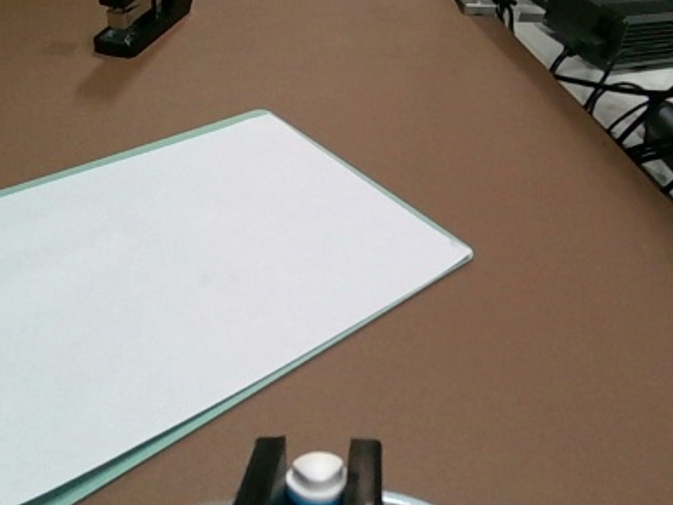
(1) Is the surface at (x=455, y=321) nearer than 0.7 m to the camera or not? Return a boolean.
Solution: true
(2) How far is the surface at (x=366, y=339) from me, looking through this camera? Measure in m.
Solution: roughly 0.356 m
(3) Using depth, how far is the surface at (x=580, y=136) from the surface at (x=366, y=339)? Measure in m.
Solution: roughly 0.314 m
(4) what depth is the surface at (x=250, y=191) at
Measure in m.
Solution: roughly 0.448 m
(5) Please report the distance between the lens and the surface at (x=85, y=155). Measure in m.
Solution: roughly 0.466 m
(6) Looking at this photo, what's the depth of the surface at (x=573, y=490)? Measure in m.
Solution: roughly 0.297 m
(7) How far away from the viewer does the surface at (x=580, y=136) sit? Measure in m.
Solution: roughly 0.559 m
